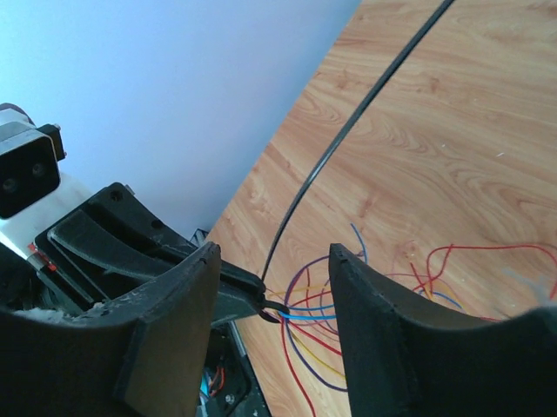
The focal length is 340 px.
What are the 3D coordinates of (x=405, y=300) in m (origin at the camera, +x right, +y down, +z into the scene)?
(0.032, 0.023, 0.083)

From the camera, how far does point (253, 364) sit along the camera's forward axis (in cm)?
49.3

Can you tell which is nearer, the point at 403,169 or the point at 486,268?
the point at 486,268

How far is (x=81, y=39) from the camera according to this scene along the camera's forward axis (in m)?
0.543

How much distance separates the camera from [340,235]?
0.461m

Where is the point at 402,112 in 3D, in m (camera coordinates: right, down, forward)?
(0.173, -0.128, 0.460)

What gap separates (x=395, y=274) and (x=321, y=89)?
15.59 inches

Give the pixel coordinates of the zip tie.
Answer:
[344, 135]

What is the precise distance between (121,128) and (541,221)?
25.12 inches

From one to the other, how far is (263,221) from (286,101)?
0.908 ft

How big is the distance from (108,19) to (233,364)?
1.921 feet

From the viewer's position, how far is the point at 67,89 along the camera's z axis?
56.6 centimetres

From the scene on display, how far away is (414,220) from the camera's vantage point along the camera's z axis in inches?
15.18

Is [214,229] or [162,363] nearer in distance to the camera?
[162,363]

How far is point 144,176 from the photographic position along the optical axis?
0.684m

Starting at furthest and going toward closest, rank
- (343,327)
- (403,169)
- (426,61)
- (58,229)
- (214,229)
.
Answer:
(214,229) > (426,61) > (403,169) > (58,229) > (343,327)

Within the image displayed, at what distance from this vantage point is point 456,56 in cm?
42.7

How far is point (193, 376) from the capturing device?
10.3 cm
